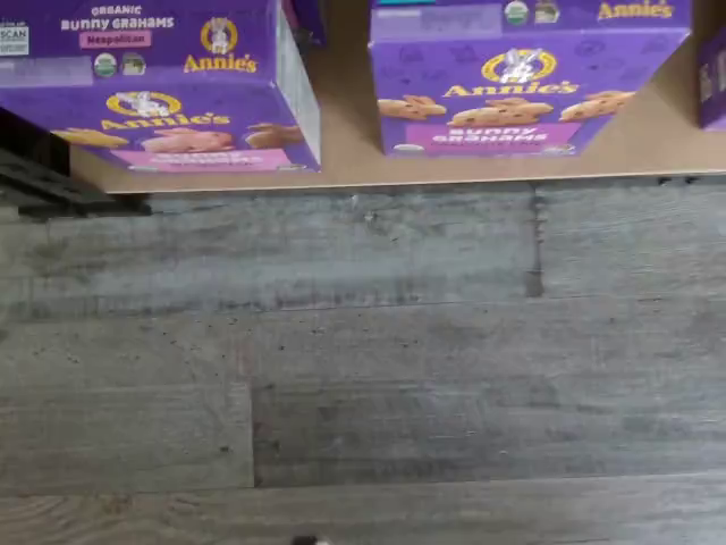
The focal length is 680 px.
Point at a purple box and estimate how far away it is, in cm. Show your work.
Position in the image: (480, 76)
Opposite edges: (374, 77), (650, 77)
Apparent span = 650 - 374 = 276 px
True span ≈ 13.7 cm
Distance = focal length × true span / apparent span = 680 × 13.7 / 276 = 33.8 cm
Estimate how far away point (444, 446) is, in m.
0.547
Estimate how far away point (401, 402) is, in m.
0.552
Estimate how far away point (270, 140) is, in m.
0.396
